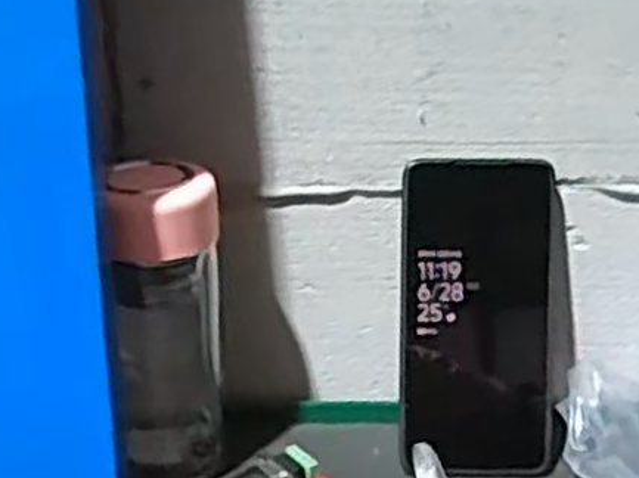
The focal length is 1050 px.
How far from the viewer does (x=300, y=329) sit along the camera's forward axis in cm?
57.9

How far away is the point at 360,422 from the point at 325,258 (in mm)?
98

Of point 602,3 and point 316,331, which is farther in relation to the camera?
point 316,331

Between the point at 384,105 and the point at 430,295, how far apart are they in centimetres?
9.9

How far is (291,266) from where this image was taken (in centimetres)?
56.7

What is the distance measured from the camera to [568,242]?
1.846 ft

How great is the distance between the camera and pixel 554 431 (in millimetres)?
536

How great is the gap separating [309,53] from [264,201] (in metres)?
0.081

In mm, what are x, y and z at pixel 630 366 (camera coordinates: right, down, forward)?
(174, 72, 589)

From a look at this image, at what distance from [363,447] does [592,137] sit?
20.2 centimetres

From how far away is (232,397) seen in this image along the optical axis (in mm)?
569

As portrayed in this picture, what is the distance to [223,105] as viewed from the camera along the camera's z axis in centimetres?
53.4

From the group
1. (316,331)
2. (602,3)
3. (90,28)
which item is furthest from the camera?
(316,331)

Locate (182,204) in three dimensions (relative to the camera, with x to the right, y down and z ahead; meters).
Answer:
(-0.061, -0.015, 0.464)

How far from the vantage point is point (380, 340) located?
1.898ft

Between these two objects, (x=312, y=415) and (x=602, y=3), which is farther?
(x=312, y=415)

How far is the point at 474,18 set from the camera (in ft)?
1.701

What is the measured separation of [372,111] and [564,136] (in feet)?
0.324

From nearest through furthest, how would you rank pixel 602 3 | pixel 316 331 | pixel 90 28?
pixel 90 28
pixel 602 3
pixel 316 331

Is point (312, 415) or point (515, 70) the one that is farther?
point (312, 415)

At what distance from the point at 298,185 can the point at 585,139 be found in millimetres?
148

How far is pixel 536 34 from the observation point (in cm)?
52.1

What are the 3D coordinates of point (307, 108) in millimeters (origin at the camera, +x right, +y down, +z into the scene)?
(-6, -66, 532)
